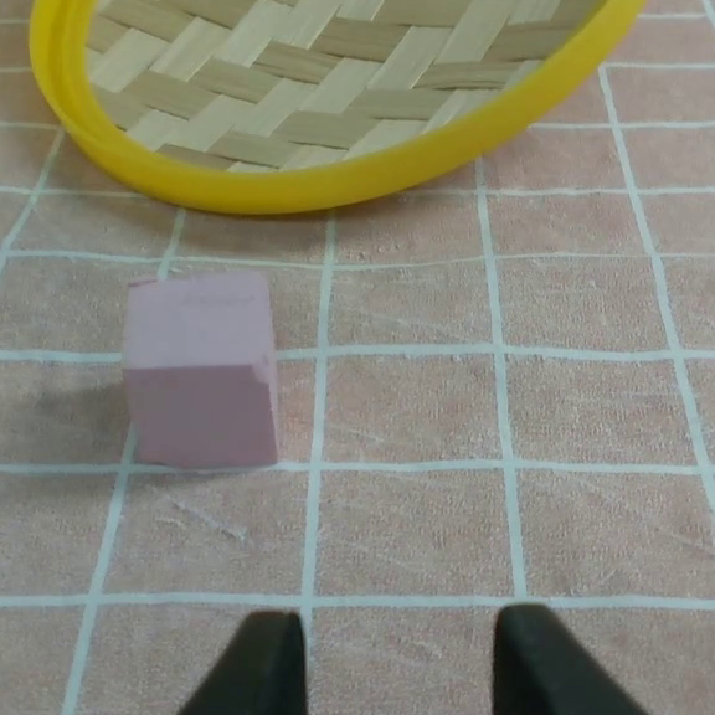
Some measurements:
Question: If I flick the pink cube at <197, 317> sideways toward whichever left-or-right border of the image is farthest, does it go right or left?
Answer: right

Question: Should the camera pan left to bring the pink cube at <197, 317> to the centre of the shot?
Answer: yes

